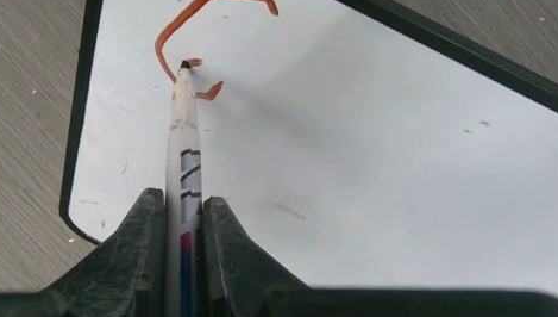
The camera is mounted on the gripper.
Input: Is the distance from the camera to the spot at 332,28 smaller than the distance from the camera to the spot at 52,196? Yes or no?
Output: Yes.
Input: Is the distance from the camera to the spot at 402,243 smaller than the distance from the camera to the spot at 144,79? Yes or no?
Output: No.
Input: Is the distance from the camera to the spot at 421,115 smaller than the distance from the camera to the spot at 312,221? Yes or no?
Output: Yes.
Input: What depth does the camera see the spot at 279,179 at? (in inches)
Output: 8.2 in.
